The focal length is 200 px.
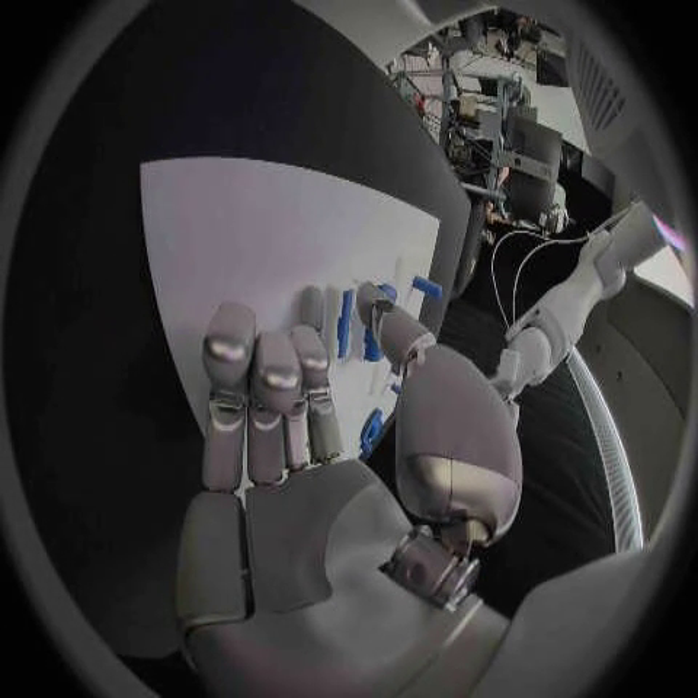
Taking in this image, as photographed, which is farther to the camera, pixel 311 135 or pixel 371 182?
pixel 371 182

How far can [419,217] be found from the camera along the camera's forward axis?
23.4 centimetres

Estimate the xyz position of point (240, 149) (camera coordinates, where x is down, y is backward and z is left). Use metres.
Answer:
(-0.076, -0.067, 0.049)

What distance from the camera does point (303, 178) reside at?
10.0 centimetres

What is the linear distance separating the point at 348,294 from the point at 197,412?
12.8cm

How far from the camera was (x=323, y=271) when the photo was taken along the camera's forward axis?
0.14m

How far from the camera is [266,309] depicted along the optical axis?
115mm

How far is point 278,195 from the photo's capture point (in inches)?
3.66

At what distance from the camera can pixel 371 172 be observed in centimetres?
14.1

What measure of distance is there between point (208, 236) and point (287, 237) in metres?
0.05

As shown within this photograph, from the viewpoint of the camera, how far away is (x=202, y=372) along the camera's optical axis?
0.303ft

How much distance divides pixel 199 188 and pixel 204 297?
42mm

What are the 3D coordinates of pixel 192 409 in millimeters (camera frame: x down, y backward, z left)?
(29, -94, 89)

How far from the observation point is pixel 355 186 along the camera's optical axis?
13.3 centimetres

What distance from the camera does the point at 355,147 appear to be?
119mm

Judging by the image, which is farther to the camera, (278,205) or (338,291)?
(338,291)

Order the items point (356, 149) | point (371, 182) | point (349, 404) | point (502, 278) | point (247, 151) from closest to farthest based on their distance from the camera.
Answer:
point (247, 151) < point (356, 149) < point (371, 182) < point (349, 404) < point (502, 278)

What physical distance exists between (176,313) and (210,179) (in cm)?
5.2

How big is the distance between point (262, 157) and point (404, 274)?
0.21m

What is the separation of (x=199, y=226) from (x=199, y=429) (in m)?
0.10

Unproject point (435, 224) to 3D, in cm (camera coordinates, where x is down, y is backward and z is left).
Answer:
(-17.1, -29.1, -15.9)

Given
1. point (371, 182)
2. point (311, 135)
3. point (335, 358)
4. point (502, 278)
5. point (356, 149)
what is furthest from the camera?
point (502, 278)

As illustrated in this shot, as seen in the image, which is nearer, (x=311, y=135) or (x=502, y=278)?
(x=311, y=135)
